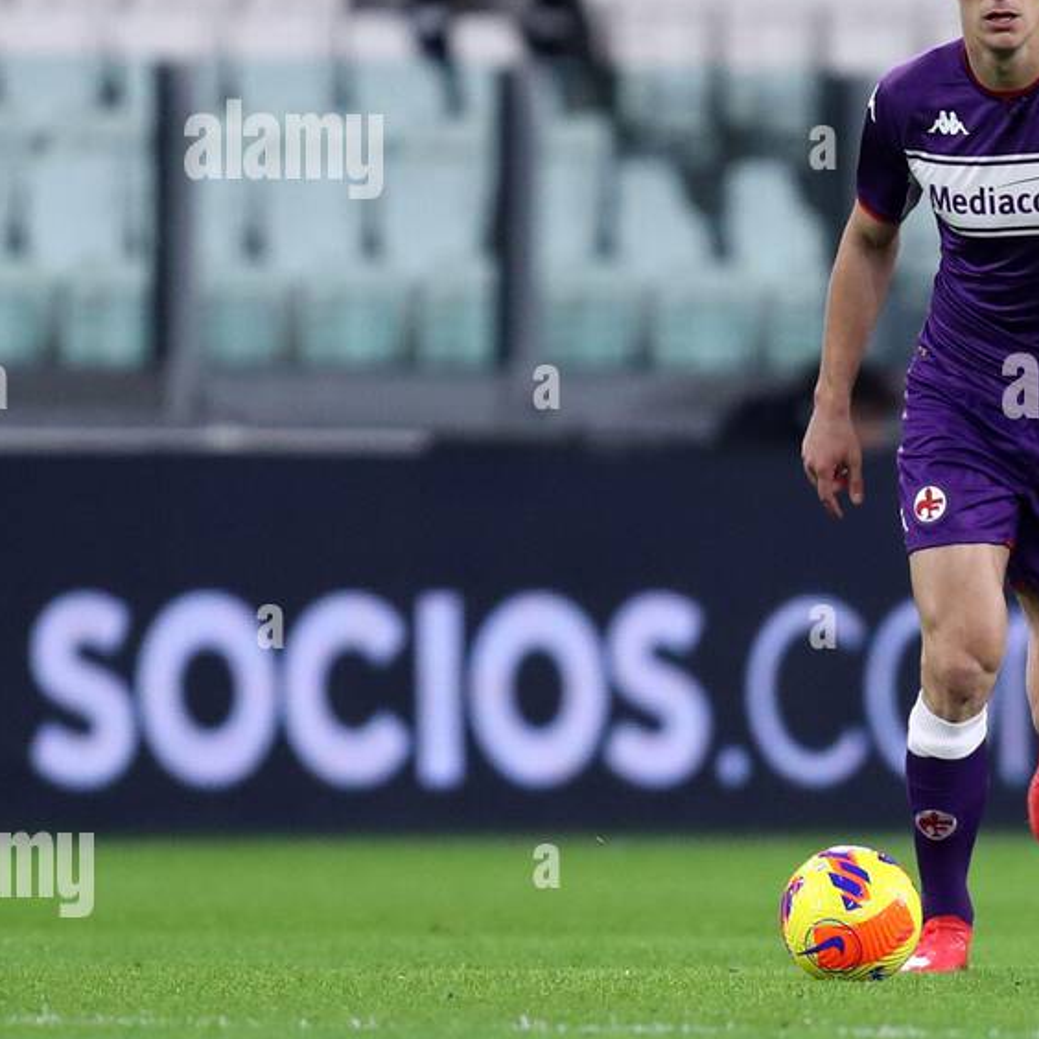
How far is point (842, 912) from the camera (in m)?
9.688
